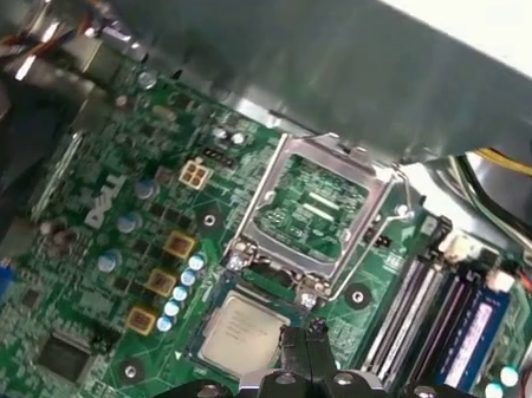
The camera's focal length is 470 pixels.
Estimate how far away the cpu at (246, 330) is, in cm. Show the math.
Real span ≈ 3.4 cm
Edges: (227, 371), (262, 300)
Span in pixels = √((262 − 227)² + (371 − 300)²) = 79 px
Depth = focal length × real span / span in pixels = 470 × 3.4 / 79 = 20.2 cm
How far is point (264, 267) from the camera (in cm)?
21.0
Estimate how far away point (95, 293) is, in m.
0.209
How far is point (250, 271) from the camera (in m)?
0.209
